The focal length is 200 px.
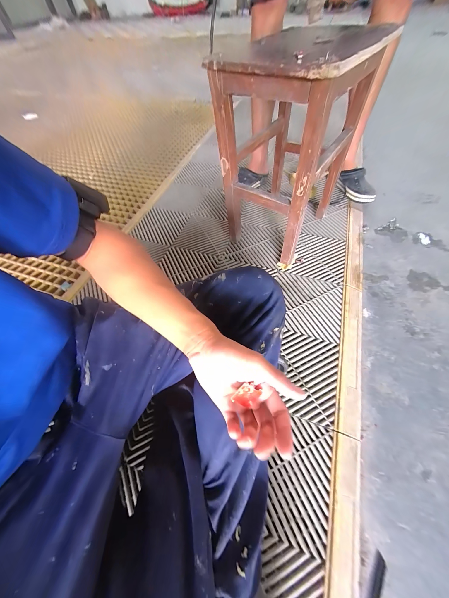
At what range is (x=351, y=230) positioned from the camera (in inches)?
29.39

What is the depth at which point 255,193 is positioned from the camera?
0.54 m

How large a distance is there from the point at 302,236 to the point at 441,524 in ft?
2.46

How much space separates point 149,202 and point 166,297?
88.4cm

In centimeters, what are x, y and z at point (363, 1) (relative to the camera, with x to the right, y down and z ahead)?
(32.6, -69.7, 47.1)

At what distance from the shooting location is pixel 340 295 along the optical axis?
601mm

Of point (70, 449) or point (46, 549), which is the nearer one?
point (46, 549)

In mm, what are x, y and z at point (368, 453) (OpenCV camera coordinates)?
(298, 320, 418)

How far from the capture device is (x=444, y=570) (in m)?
0.33

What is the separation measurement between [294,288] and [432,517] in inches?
20.78

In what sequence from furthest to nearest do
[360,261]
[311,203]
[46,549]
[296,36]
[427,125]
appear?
[427,125]
[311,203]
[360,261]
[296,36]
[46,549]

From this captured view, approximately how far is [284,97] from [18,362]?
55.5 centimetres

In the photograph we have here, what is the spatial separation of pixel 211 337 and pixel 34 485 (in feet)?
1.01

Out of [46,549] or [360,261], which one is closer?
[46,549]

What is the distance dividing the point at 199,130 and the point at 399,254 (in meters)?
1.51

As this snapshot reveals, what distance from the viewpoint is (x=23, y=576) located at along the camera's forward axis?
0.21 metres

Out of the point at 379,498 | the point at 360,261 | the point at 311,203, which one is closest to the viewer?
the point at 379,498

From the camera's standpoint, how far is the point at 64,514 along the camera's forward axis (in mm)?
232

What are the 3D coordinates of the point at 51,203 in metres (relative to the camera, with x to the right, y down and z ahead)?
(-0.186, -0.103, 0.217)

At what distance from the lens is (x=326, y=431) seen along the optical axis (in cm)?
43.0

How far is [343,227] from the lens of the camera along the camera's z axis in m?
0.75

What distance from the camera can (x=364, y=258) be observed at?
0.68 m

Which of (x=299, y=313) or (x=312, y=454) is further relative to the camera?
(x=299, y=313)
